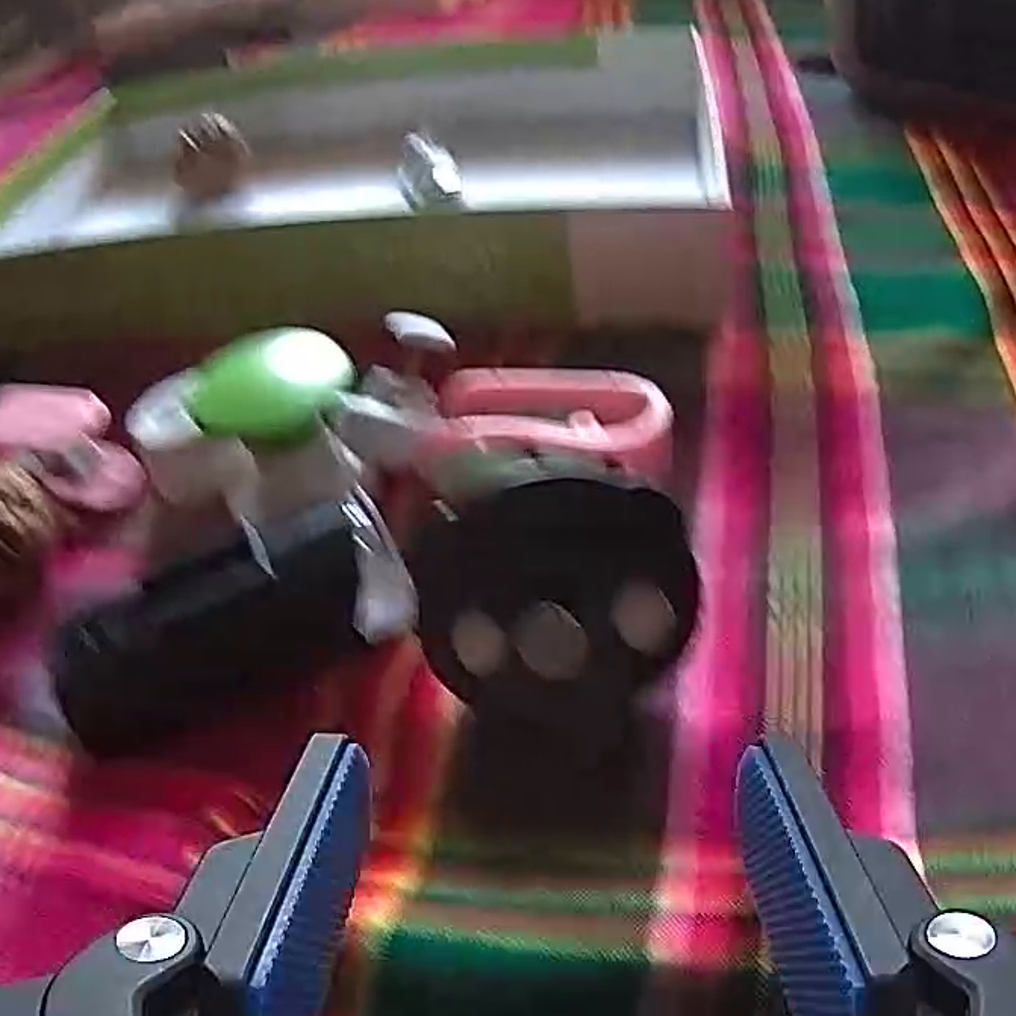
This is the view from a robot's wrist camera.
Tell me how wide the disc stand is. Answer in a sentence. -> My estimate is 49 mm.
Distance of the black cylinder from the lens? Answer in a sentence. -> It's about 151 mm away.
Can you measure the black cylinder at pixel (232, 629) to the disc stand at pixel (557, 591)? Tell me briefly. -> ~55 mm
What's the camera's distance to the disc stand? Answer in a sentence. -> Its depth is about 146 mm.
